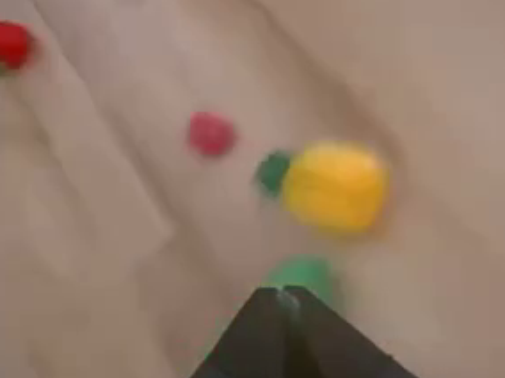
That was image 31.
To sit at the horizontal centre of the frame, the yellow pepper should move left.
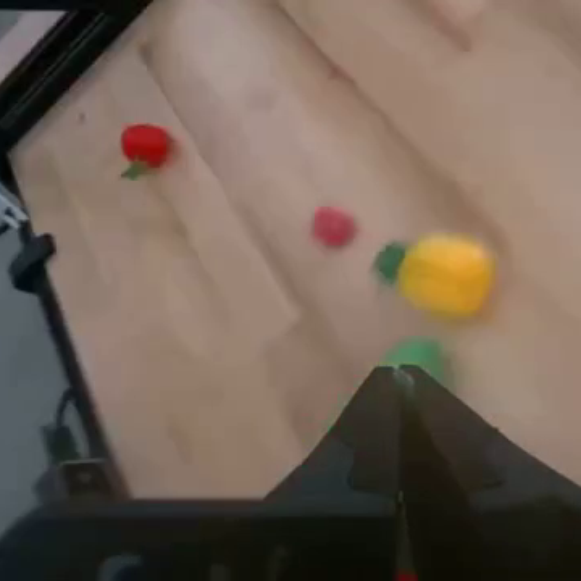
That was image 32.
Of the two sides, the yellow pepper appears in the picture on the right.
